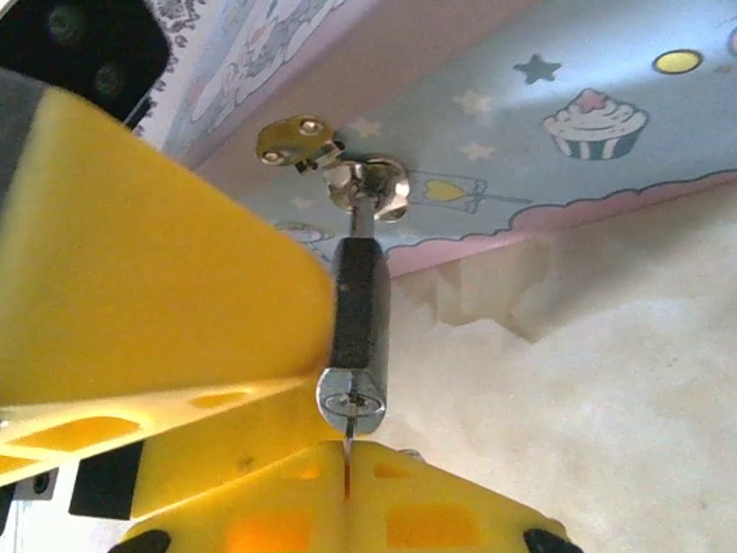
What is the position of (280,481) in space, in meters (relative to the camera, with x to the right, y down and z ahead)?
(-0.012, 0.028, 0.076)

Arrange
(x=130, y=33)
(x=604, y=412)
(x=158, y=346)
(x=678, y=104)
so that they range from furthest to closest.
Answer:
1. (x=130, y=33)
2. (x=604, y=412)
3. (x=678, y=104)
4. (x=158, y=346)

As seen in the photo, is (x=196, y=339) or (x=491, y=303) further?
(x=491, y=303)

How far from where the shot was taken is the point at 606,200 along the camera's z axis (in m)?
0.12

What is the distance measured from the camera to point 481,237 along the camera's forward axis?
0.478 ft

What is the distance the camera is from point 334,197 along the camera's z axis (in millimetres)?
120

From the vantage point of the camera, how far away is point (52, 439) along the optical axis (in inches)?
2.35

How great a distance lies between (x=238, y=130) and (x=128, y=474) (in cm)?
8.2

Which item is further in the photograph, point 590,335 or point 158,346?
point 590,335

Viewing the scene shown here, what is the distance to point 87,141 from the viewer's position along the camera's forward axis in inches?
2.09

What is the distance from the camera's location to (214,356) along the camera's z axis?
6.1cm

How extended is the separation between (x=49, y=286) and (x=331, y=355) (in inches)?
1.69

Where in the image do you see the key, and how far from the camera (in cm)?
[348,458], 8.4 cm

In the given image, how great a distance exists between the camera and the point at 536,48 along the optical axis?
8.2 centimetres

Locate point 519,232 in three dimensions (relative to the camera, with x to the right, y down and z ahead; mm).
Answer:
(38, -11, 141)

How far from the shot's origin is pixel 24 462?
62mm

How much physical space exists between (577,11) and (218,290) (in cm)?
6.1

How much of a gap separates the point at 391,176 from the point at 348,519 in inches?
2.80
